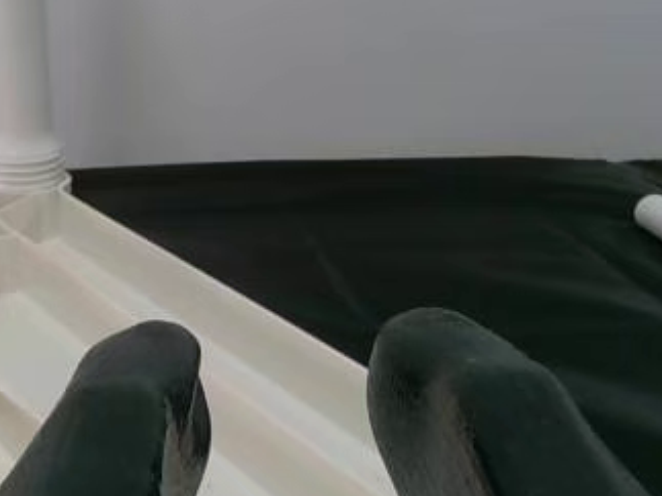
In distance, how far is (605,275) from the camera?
0.510 m

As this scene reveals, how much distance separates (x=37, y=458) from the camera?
0.064 meters

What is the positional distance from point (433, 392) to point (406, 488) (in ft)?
0.059

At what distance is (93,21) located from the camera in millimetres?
631

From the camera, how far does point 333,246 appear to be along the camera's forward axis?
1.669 feet

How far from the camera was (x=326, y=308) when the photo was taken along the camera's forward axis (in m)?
0.424

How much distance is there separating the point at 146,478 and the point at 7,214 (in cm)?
41.2

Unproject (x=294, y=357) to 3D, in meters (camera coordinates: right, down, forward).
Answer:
(-0.016, 0.045, 0.336)

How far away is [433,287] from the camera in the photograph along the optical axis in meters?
0.463

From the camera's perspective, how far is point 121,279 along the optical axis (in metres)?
0.408

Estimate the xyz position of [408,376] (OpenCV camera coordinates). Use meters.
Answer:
(0.008, 0.013, 0.087)

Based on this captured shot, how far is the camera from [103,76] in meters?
0.650

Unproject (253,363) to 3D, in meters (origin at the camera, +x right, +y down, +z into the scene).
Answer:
(-0.033, 0.048, 0.342)

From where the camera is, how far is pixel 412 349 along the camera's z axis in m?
0.088
